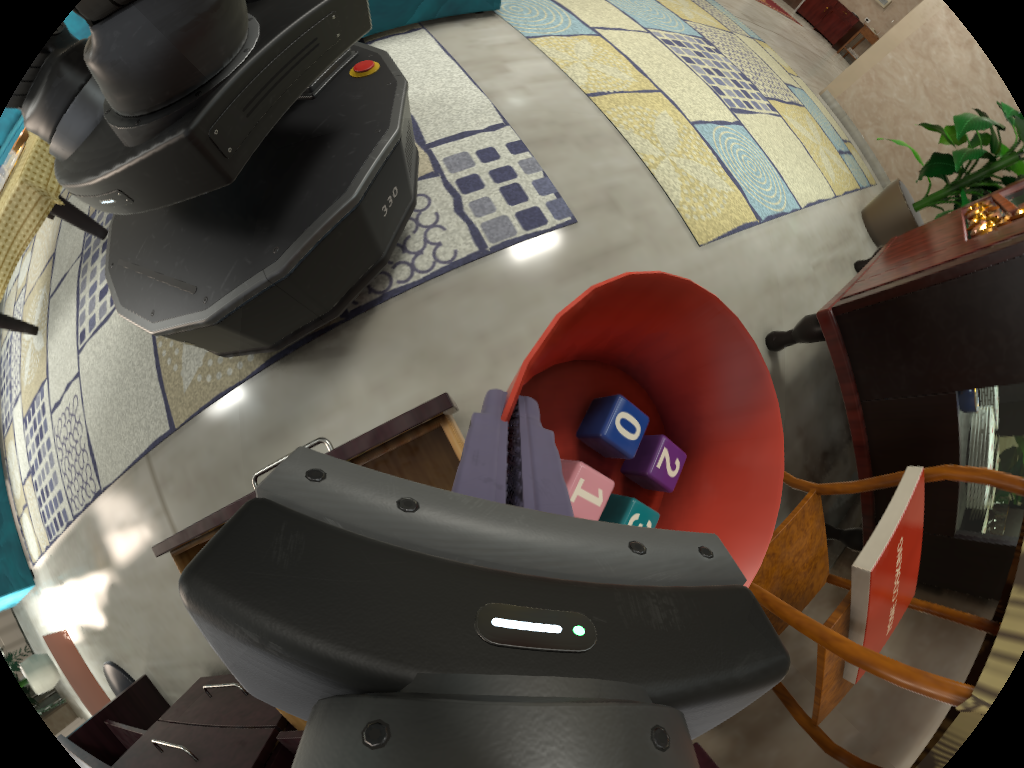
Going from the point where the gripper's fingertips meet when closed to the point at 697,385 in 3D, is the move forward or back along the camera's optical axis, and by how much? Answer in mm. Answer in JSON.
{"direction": "forward", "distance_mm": 97}

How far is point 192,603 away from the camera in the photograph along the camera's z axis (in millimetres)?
27

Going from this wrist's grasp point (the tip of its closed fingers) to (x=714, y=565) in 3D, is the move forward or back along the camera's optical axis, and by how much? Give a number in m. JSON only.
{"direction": "back", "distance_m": 0.120}

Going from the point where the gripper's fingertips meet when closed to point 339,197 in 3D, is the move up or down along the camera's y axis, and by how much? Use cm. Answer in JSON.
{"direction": "up", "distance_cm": 22.6}

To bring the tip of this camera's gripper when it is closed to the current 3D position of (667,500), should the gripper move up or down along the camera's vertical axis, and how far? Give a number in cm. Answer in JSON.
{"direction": "down", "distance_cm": 10.0}

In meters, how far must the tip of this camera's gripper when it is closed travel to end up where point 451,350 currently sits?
0.409

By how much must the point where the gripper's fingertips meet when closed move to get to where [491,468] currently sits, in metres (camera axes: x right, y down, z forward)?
(-0.004, 0.010, -0.080)

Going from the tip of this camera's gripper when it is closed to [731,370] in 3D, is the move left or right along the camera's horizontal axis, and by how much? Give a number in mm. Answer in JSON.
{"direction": "right", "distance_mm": 186}

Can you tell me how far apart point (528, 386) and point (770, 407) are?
0.687ft

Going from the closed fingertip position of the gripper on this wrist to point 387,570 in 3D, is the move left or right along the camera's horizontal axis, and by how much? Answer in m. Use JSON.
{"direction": "left", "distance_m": 0.017}

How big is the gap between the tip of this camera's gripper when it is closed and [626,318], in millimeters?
119

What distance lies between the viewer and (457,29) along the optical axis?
26.22 inches

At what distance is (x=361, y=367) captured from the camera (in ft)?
1.813

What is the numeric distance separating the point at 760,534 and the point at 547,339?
9.82 inches

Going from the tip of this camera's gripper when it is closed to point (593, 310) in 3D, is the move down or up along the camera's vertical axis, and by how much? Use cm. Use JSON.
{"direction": "up", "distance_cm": 6.0}

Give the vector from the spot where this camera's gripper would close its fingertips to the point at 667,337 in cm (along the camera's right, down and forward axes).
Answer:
(12.8, -5.3, 7.6)

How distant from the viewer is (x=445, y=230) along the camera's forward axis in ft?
1.932

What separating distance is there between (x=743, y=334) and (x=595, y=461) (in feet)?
0.538

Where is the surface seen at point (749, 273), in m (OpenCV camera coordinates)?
(0.580, -0.270, 0.683)

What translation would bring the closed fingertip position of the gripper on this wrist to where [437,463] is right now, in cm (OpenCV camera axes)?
(-10.9, 10.3, 31.9)
